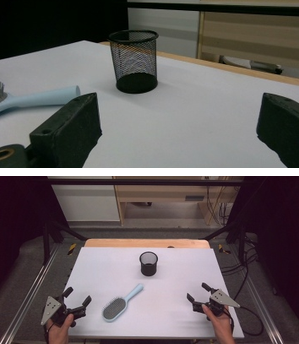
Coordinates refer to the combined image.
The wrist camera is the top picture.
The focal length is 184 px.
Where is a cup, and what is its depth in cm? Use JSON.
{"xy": [134, 61], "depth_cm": 30.9}
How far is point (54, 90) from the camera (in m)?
0.296
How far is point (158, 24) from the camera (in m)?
1.673
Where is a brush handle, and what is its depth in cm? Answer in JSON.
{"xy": [38, 99], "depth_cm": 29.0}
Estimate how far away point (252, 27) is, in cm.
128.3
